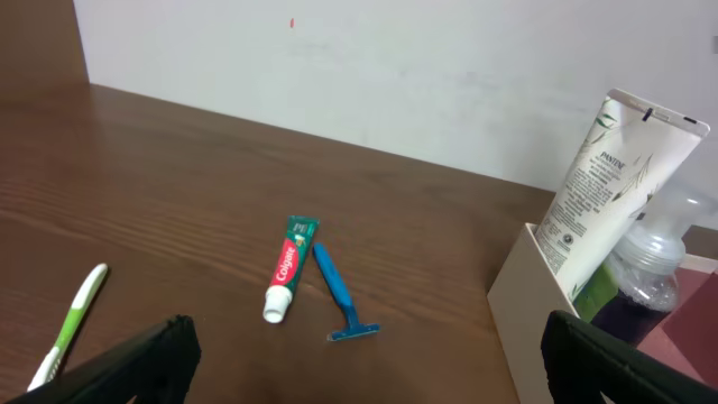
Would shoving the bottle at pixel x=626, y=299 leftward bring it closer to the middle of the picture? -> yes
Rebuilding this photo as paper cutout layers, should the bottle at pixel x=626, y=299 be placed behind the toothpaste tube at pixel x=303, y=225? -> no
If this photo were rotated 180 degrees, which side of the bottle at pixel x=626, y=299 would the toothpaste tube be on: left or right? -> right
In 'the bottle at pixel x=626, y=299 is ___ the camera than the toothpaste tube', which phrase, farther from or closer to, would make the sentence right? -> closer to
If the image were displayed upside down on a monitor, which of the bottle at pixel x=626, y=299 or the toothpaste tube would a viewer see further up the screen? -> the bottle
